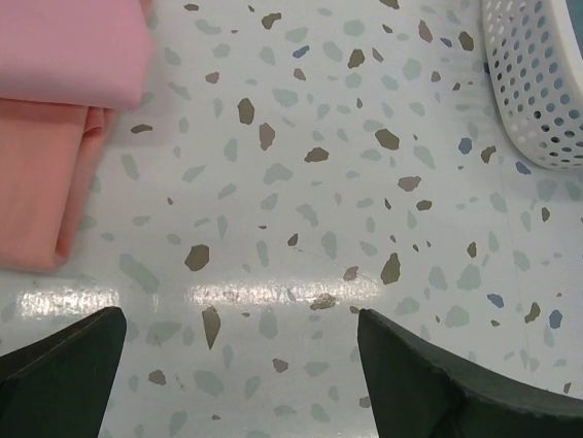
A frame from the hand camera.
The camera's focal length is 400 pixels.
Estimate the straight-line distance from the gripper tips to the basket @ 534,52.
About 28.8 centimeters.

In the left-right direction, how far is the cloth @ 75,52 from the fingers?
Left: 8.4 centimeters.

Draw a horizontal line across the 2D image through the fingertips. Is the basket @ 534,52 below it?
No.

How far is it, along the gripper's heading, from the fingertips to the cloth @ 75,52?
About 12.5 centimeters.

